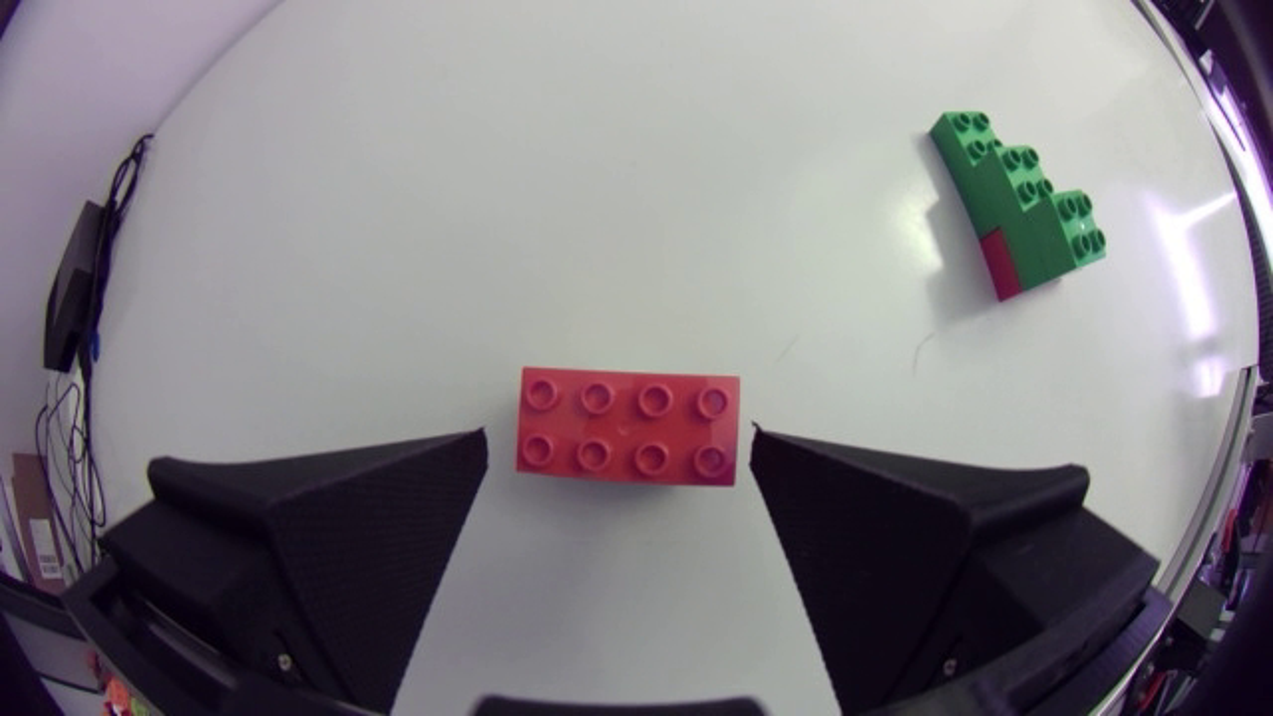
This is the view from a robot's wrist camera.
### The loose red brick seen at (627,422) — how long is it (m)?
That's around 0.063 m.

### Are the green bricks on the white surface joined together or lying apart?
Joined together

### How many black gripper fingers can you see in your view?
Two

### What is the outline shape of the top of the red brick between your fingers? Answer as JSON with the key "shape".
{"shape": "rectangle"}

